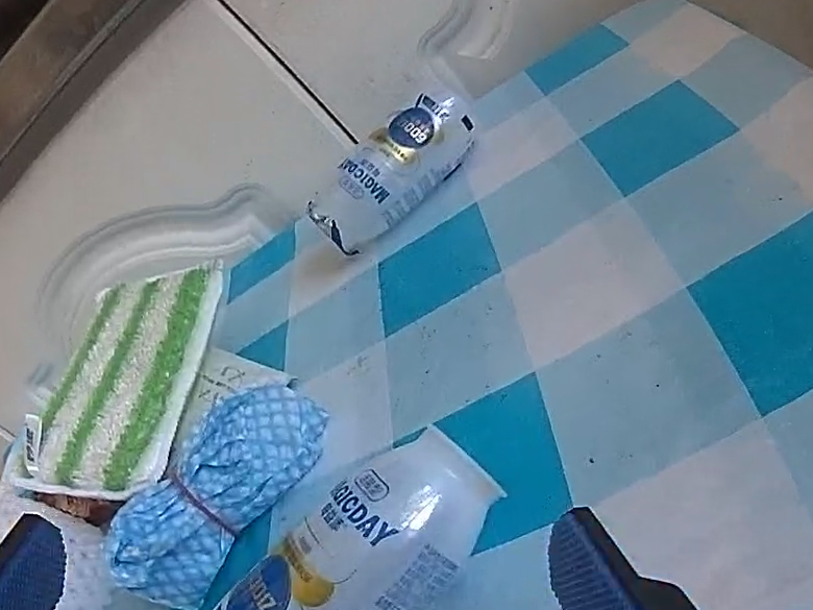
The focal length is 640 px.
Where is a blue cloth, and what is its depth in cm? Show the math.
Pixel: (253, 446)
Endpoints: (175, 461), (250, 522)
Size in pixels = √((250 - 175)² + (522 - 461)²) = 97 px
Physical size ≈ 3.7 cm
Distance = focal length · physical size / size in pixels = 640 · 3.7 / 97 = 24.4 cm
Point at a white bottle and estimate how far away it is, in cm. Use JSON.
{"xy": [351, 578], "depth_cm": 15.0}
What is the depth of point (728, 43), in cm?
22.4
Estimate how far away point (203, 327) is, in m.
0.294
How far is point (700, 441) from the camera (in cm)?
14.4
